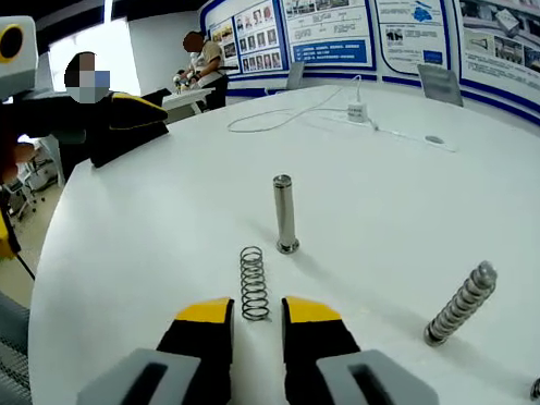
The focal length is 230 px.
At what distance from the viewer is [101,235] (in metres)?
0.206

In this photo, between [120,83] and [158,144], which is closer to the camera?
[158,144]

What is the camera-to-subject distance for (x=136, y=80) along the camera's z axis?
3348mm

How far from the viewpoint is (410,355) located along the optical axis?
8.5 centimetres

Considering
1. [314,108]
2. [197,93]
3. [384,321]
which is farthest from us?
[197,93]

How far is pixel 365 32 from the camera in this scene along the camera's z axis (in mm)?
1601

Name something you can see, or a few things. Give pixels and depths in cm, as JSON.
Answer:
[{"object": "bare pin", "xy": [284, 212], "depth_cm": 14.9}, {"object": "spring", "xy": [254, 283], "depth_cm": 14.4}]

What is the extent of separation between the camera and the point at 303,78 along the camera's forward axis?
8.336 ft

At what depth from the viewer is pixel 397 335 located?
0.098 metres

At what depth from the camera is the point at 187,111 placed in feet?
8.872

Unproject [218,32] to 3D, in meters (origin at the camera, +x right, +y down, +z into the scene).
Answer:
(-0.914, -3.111, 3.268)

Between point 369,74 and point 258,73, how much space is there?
1843 millimetres

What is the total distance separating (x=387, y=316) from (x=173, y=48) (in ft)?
16.343

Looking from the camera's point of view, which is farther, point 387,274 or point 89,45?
point 89,45

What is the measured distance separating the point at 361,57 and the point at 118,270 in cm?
244.6

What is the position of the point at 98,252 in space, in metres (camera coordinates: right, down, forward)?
(-0.174, 0.054, 0.183)

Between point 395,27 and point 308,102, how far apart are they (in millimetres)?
1719

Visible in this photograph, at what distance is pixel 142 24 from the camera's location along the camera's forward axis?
2881mm
